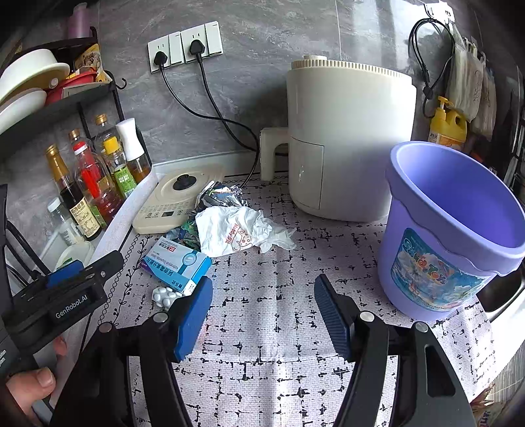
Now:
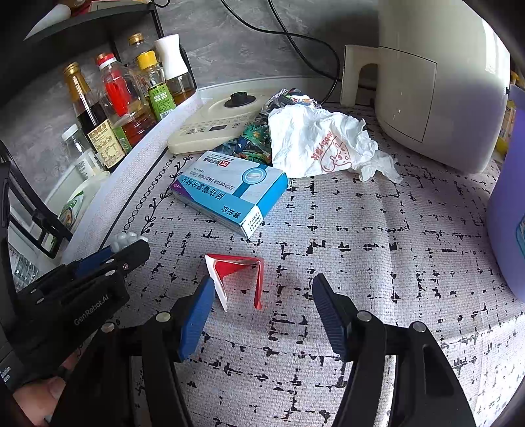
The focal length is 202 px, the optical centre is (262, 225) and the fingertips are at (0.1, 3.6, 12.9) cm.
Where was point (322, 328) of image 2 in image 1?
[230, 347]
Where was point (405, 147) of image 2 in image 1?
[308, 214]
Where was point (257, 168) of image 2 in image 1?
[191, 253]
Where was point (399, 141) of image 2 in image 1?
[303, 209]
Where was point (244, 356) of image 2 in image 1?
[191, 363]
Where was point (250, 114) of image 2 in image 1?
[190, 200]
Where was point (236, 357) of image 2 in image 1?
[187, 364]
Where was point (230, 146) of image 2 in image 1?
[176, 232]
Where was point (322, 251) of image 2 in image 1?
[231, 304]
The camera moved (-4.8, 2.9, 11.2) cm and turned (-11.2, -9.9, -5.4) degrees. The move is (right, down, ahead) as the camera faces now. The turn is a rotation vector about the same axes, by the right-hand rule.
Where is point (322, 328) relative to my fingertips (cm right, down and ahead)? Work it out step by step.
In image 1: (230, 347)
Lens distortion: too large to triangulate
Depth ≈ 11.3 cm
Right of the camera ≈ 3.8 cm
Down from the camera ≈ 6.6 cm
Offset = (right, down, depth) − fingertips = (3.8, 6.6, 11.3) − (0.1, 3.6, 12.9) = (3.7, 3.0, -1.6) cm
Is that point where the fingertips would close? no
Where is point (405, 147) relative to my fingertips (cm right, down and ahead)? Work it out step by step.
In image 1: (308, 214)
Lens distortion: too large to triangulate
Depth ≈ 21.2 cm
Right of the camera ≈ 19.7 cm
Down from the camera ≈ -10.6 cm
Offset = (right, down, depth) − fingertips = (19.7, -10.6, 21.2) − (0.1, 3.6, 12.9) = (19.6, -14.2, 8.3) cm
Is that point where the fingertips would close? no
